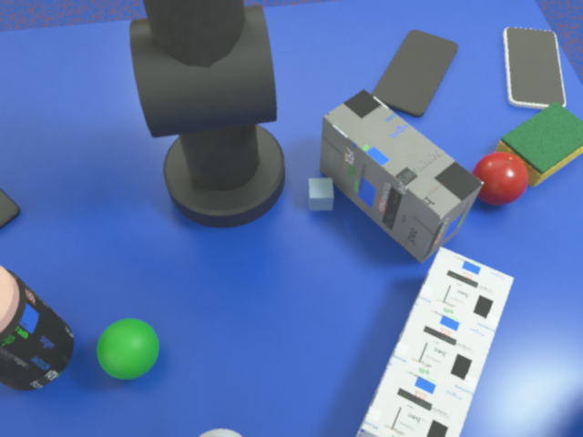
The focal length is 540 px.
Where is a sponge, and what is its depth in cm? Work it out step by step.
Position in the image: (545, 142)
Endpoints: (526, 120), (560, 167)
Apparent size = sqrt((560 - 526)**2 + (167 - 120)**2) = 58 px
Physical size ~ 6.9 cm
Depth = focal length * physical size / apparent size = 540 * 6.9 / 58 = 64.2 cm
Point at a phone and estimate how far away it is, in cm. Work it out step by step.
Position in the image: (415, 73)
Endpoints: (392, 59), (439, 84)
Apparent size = sqrt((439 - 392)**2 + (84 - 59)**2) = 53 px
Physical size ~ 7.4 cm
Depth = focal length * physical size / apparent size = 540 * 7.4 / 53 = 75.4 cm
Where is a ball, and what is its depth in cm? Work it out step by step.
Position in the image: (127, 349)
Endpoints: (97, 349), (158, 349)
Apparent size = 158 - 97 = 61 px
Physical size ~ 5.4 cm
Depth = focal length * physical size / apparent size = 540 * 5.4 / 61 = 47.8 cm
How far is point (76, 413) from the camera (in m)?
0.52
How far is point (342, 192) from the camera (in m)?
0.64
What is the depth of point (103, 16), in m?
2.16
